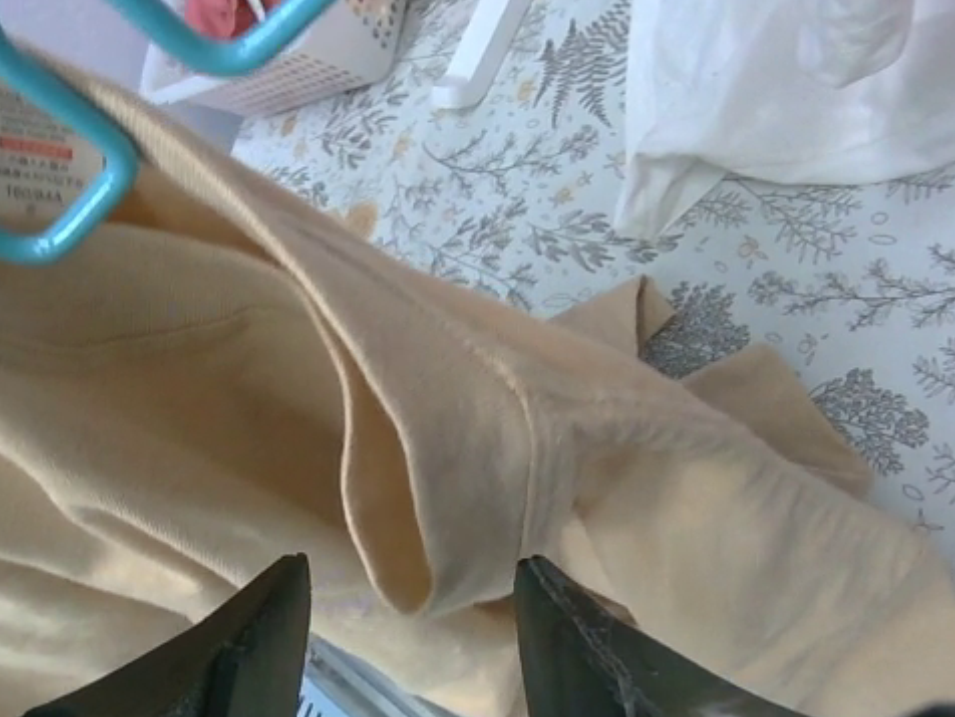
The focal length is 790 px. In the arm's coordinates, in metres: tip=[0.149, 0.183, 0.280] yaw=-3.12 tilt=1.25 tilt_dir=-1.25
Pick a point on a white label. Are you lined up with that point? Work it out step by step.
White label: pixel (29, 165)
Spot straight below the gripper: (449, 574)
Error right in the image ≈ -0.019 m
Error up in the image ≈ 0.059 m
Image right, in the arm's axes = (cos(yaw), sin(yaw)) = (cos(-3.12), sin(-3.12)) = (-1.000, -0.022)
Image up, in the arm's axes = (-sin(yaw), cos(yaw)) = (0.022, -1.000)
Move = error right × image right + error up × image up = -0.019 × (-1.000, -0.022) + 0.059 × (0.022, -1.000) = (0.020, -0.059) m
Target = tip + move = (0.149, 0.183) + (0.020, -0.059) = (0.169, 0.124) m
Distance to move = √(0.020² + (-0.059)²) = 0.062 m
Lined up (within 0.02 m)? 0.062 ≥ 0.02, so no
